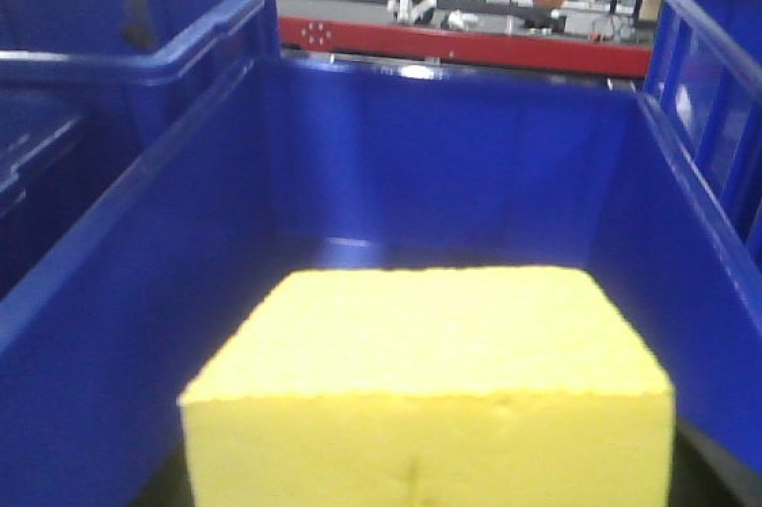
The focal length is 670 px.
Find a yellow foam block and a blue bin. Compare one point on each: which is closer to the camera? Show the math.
Yellow foam block: pixel (426, 448), depth ≈ 7.4 cm
Blue bin: pixel (305, 163), depth ≈ 61.2 cm
Depths: 7.4 < 61.2
Closer: yellow foam block
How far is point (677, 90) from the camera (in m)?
0.85
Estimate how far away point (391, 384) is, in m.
0.07
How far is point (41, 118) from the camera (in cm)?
45.0
